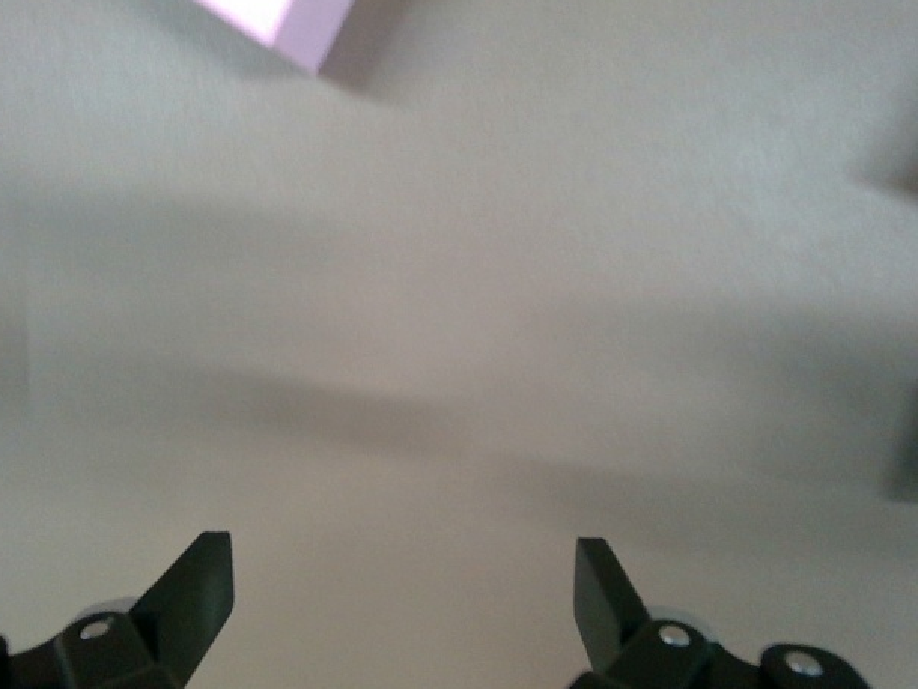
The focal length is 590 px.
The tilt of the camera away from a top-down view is 14 deg.
